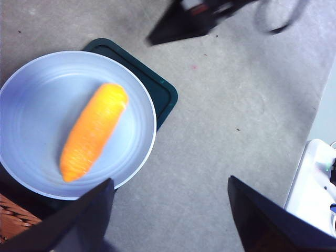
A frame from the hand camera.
Query: Ignore everything else; how wide is the corn at (95, 132)?
Result: Measured across, the corn at (95, 132) comes to 4.7cm.
Query: Compute the real length of the corn at (95, 132).
Result: The span of the corn at (95, 132) along its longest direction is 14.6cm.
Query: Between the corn at (95, 132) and the white box at (315, 179), what's closest to the camera?
Result: Of the white box at (315, 179) and the corn at (95, 132), the one nearer the lens is the corn.
Query: Please tell me the depth of the plate at (37, 94) as seen from the camera.
Result: From the viewpoint of this photo, the plate at (37, 94) is 33.0cm away.
